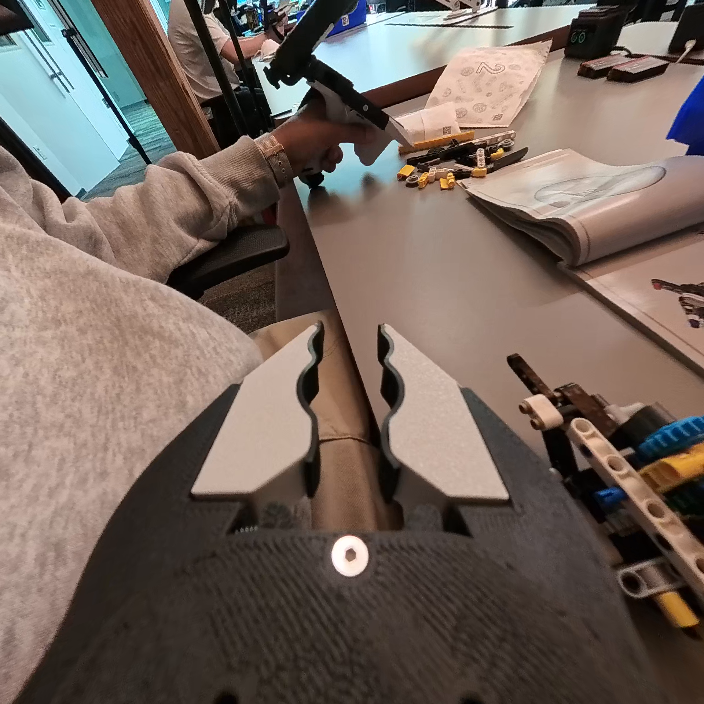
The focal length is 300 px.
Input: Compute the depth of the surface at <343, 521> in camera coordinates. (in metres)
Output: approximately 0.158 metres
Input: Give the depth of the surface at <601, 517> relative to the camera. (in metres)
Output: approximately 0.122 metres
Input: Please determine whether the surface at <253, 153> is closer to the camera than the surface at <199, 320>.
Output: no
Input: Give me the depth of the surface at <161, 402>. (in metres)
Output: approximately 0.167 metres
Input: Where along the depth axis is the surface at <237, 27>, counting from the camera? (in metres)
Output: approximately 2.253 metres
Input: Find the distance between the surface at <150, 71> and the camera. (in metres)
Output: approximately 1.281 metres
